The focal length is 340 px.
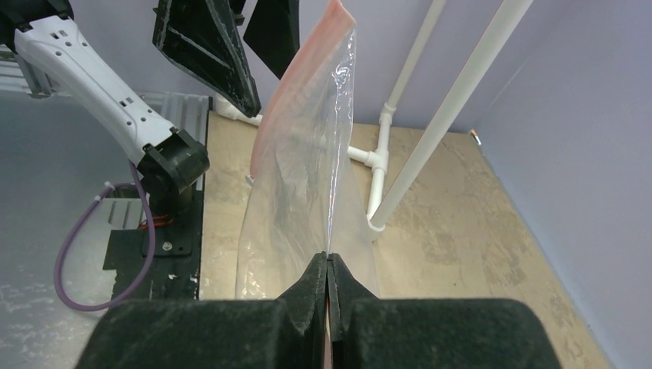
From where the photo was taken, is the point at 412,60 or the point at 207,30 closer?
the point at 207,30

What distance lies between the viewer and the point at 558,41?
747 mm

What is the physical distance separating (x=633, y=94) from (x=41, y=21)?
92.6 centimetres

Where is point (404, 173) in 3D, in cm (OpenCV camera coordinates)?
(10.6, -2.3, 49.1)

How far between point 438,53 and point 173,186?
0.633m

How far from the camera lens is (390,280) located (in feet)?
1.945

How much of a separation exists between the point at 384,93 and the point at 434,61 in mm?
134

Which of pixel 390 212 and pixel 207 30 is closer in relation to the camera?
pixel 207 30

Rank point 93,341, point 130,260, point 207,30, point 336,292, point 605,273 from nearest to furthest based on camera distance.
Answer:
1. point 93,341
2. point 336,292
3. point 207,30
4. point 130,260
5. point 605,273

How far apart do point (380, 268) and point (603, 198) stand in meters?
0.467

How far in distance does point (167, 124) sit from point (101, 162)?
209mm

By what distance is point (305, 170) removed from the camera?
0.617ft

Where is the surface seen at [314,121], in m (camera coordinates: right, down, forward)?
(-0.009, -0.037, 0.180)

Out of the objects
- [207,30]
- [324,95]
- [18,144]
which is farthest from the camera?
[18,144]

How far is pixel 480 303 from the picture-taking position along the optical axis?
3.5cm

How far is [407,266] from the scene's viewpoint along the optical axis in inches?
24.46

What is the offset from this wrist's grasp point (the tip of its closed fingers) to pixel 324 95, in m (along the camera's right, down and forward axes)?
(-0.002, -0.074, 0.025)

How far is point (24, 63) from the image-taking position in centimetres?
59.8

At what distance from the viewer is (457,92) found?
38.3cm

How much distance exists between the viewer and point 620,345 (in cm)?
62.0

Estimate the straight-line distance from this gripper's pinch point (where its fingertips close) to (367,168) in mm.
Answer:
613

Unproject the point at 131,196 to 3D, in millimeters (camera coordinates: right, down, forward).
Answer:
(-334, 12, 553)

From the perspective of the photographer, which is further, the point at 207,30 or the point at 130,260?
the point at 130,260

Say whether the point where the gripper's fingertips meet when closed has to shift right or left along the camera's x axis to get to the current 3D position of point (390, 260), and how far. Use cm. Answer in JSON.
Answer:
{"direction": "right", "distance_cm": 11.0}

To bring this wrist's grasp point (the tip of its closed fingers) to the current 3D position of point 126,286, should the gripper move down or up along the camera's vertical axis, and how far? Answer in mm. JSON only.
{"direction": "down", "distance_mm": 111}

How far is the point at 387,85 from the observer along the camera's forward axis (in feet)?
2.657

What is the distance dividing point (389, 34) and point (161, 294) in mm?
646
